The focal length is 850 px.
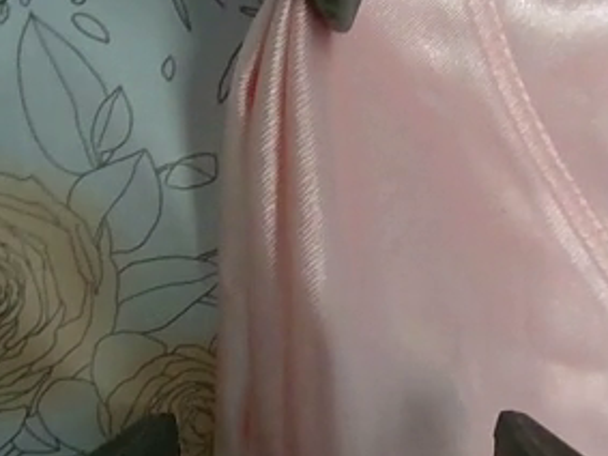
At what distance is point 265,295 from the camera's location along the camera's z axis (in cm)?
15.7

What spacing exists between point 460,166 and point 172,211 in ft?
0.196

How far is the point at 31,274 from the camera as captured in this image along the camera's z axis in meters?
0.142

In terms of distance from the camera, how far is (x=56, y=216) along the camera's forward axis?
0.470 ft

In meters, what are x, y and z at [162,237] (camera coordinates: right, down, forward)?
(-0.025, 0.002, 0.151)

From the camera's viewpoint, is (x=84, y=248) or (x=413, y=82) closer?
(x=84, y=248)

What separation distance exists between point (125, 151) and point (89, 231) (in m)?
0.015

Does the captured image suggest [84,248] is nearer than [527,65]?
Yes

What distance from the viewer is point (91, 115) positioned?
5.71 inches

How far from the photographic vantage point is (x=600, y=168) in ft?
0.610

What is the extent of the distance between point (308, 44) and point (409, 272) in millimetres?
49

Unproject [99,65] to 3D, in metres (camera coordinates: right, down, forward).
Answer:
(-0.034, -0.027, 0.145)

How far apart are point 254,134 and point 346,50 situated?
2.4 cm

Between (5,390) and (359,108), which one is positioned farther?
(359,108)

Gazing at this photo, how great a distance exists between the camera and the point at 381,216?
0.166 m

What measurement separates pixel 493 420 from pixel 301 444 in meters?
0.047

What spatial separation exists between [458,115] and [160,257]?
6.6 cm

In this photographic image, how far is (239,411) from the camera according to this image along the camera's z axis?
158 mm

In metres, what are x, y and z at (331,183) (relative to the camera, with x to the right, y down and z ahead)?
(0.005, -0.008, 0.159)

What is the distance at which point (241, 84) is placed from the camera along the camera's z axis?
0.501ft

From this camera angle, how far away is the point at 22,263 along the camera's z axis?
0.463 ft
